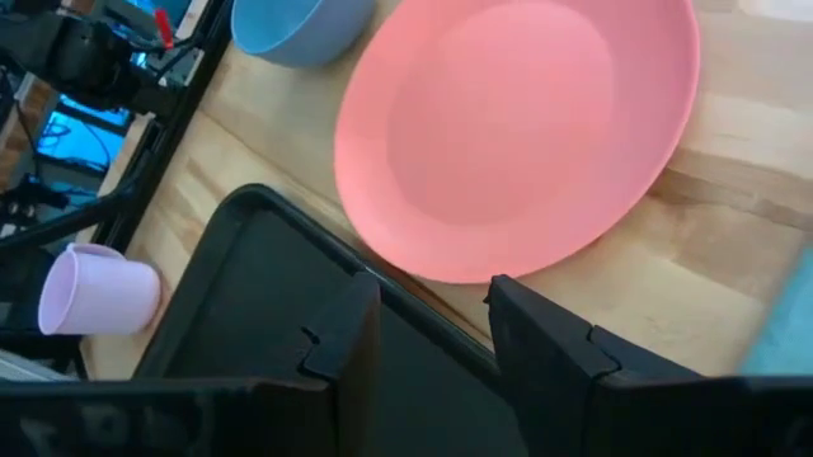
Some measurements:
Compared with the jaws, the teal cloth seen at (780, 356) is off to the right.
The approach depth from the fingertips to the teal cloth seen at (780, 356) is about 5.2 cm.
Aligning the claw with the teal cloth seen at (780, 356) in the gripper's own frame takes 15.3 cm to the right and 5.9 cm down.
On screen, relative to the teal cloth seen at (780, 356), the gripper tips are higher.
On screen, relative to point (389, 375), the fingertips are higher.
